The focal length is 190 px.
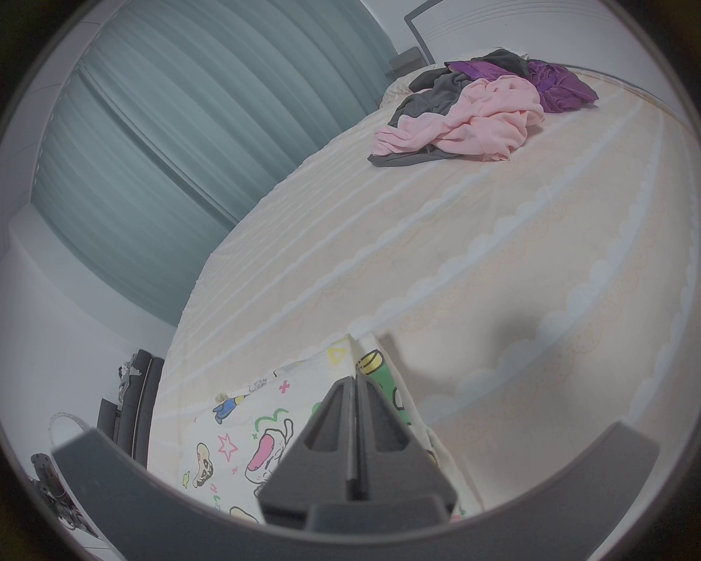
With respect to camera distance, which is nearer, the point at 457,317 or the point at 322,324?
the point at 457,317

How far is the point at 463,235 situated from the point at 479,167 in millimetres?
110

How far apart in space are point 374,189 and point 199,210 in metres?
1.490

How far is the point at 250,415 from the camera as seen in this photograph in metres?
0.099

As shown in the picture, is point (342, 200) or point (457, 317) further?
point (342, 200)

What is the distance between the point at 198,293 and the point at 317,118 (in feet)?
4.095

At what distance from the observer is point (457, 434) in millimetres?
77

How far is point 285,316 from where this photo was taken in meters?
0.221

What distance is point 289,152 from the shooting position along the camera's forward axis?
1.099m

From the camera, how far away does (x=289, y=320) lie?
0.211 meters

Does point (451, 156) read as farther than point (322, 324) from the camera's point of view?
Yes

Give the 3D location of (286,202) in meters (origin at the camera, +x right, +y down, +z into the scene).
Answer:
(-0.206, -0.255, 0.569)

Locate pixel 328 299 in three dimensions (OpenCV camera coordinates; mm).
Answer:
(-22, 19, 193)

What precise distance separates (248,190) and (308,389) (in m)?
1.468

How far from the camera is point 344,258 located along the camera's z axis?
0.217 meters

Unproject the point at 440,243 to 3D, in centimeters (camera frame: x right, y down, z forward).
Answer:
(7.8, -3.2, 15.2)

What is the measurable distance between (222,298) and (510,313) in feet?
1.769

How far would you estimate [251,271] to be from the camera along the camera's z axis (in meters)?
0.390

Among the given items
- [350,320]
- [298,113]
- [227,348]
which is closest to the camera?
[350,320]

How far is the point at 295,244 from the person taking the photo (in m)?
0.322

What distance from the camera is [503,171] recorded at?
149 mm

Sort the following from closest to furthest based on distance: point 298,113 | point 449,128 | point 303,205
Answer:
point 449,128, point 303,205, point 298,113

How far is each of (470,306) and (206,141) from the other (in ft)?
5.155
